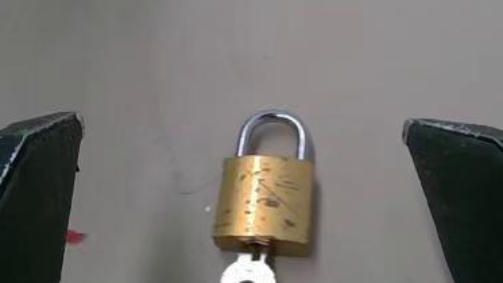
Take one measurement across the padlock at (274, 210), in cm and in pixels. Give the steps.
Real size ≈ 2.1 cm
Opposite edges: (217, 207), (310, 212)
Size in the image = √((310 - 217)² + (212 - 207)²) = 93 px
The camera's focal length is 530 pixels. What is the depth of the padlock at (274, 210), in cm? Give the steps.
Depth = focal length · real size / size in the image = 530 · 2.1 / 93 = 12.0 cm
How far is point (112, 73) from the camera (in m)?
0.158
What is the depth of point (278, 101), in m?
0.144
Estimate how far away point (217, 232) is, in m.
0.117
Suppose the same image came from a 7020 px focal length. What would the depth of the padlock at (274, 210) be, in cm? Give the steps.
Depth = focal length · real size / size in the image = 7020 · 2.1 / 93 = 158.5 cm
